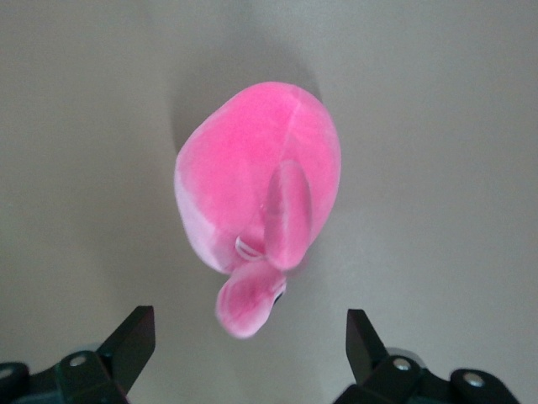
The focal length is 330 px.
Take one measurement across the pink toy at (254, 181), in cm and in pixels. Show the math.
Real size ≈ 15.2 cm
Edge pixels: (206, 263), (308, 93)
Size in pixels = √((308 - 206)² + (263 - 93)²) = 198 px
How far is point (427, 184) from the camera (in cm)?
33.9
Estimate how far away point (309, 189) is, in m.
0.221
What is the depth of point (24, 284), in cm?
41.8
